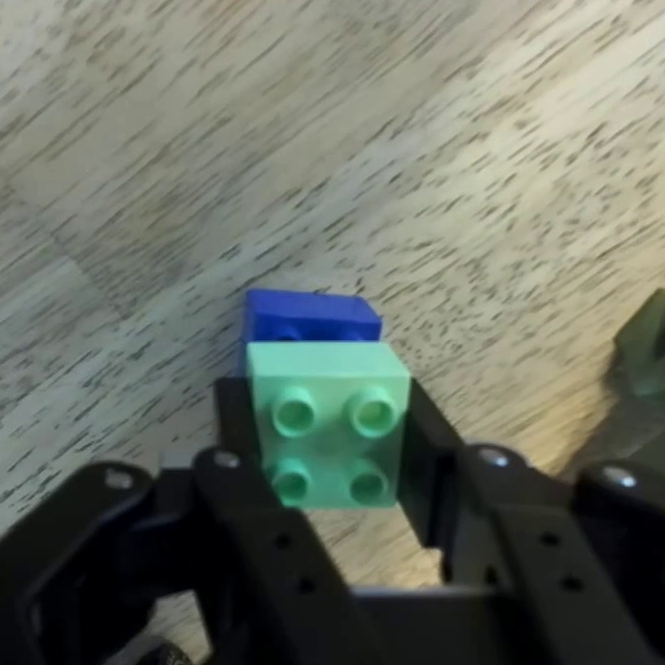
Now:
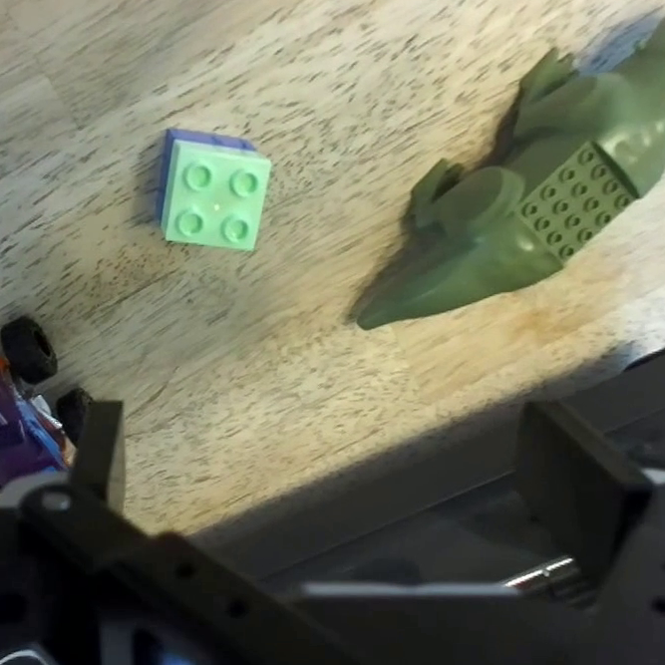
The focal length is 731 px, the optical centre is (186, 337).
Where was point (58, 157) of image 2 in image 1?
[100, 357]
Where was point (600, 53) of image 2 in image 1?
out of view
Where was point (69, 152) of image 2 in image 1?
[114, 349]
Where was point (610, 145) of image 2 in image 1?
out of view
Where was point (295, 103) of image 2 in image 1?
[427, 243]
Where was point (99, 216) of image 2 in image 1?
[165, 425]
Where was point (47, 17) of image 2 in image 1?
[62, 182]
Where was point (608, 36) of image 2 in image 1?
out of view
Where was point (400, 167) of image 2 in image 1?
[594, 309]
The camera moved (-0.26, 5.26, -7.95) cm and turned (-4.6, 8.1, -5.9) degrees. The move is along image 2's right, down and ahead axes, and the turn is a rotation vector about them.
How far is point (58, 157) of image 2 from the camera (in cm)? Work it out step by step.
In image 1: (100, 357)
Lens distortion: small
With the camera's turn undone = (100, 357) rotated by (4.6, -8.1, 5.9) degrees = (-6, 283)
Shift in y = 283 - 157 = 126 px
Pixels from centre = 283 - 337 = -54 px
Depth = (focal length * move down - pixels from centre * move ahead) / shift = (731 * 5.26 - (-54) * (-7.95)) / 126 = (3845.06 - 429.3) / 126 = 3415.76 / 126 = 27.1 cm
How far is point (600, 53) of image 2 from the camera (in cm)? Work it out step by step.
In image 1: out of view, so can't triangulate
Depth: about 27.5 cm
